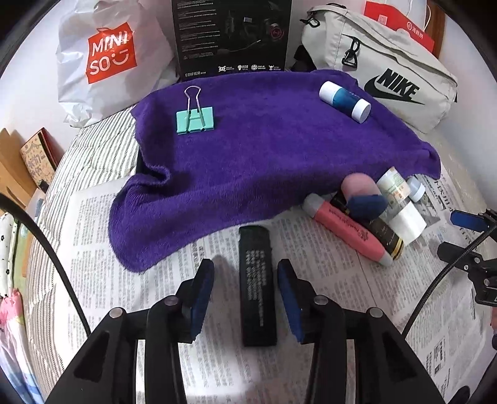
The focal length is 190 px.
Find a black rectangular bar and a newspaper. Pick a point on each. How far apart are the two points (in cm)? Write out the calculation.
Black rectangular bar: at (257, 286), depth ≈ 11.1 cm
Newspaper: at (295, 366), depth ≈ 8.7 cm
Offset in the image plane ≈ 5.5 cm
Depth offset = 11.1 - 8.7 = 2.4 cm
Straight-line distance = √(offset in the image plane² + depth offset²) = √(5.5² + 2.4²) = 6.0 cm
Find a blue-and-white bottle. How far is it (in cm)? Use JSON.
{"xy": [345, 100], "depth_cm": 20.3}
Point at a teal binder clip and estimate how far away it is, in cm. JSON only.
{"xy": [195, 120], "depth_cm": 18.7}
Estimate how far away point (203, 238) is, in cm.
13.6
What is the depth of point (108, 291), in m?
0.110
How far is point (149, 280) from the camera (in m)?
0.118
